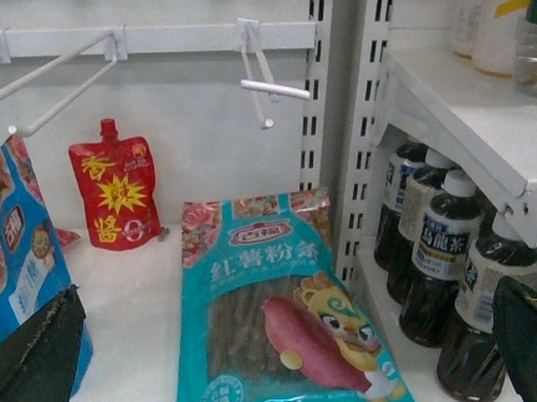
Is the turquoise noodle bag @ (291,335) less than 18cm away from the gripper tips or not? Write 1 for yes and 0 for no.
0
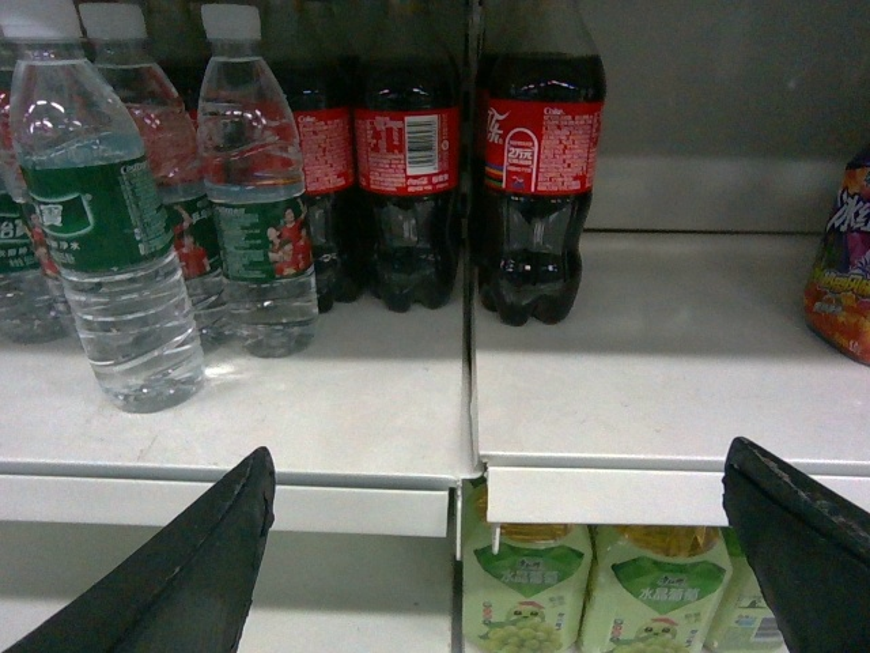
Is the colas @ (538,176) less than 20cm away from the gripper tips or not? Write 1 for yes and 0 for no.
0
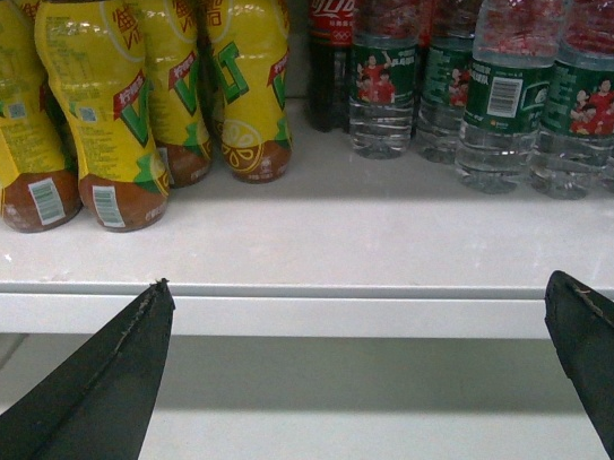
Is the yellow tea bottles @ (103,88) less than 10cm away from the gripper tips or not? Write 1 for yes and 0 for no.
0
